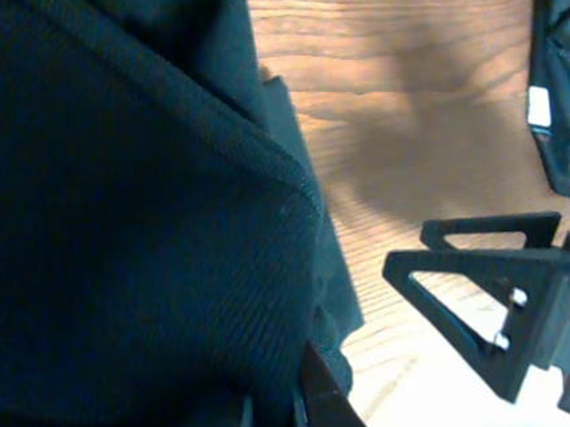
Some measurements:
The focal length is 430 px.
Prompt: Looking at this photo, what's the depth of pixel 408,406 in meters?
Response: 0.328 m

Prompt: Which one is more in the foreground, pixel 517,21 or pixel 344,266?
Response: pixel 344,266

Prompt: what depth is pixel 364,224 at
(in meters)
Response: 0.314 m

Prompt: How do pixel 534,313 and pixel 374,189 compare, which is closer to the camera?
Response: pixel 534,313

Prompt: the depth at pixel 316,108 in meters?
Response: 0.297 m

